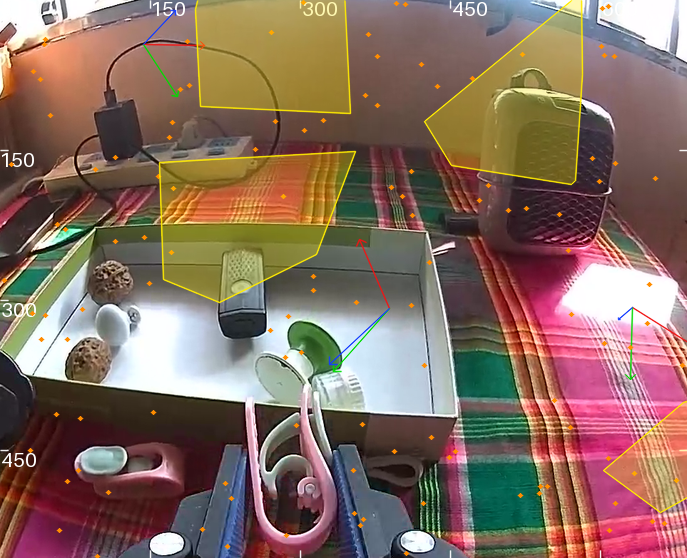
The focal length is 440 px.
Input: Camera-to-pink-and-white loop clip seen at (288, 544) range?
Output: Approximately 91 mm
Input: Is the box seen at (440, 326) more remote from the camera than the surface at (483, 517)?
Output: Yes
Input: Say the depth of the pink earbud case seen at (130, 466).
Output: Approximately 159 mm
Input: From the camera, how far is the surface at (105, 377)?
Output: Approximately 219 mm
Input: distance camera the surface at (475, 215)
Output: Approximately 381 mm
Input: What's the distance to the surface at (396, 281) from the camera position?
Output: Approximately 298 mm
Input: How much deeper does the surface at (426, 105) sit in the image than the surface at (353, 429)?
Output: Approximately 339 mm
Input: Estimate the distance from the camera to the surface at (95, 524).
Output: Approximately 150 mm
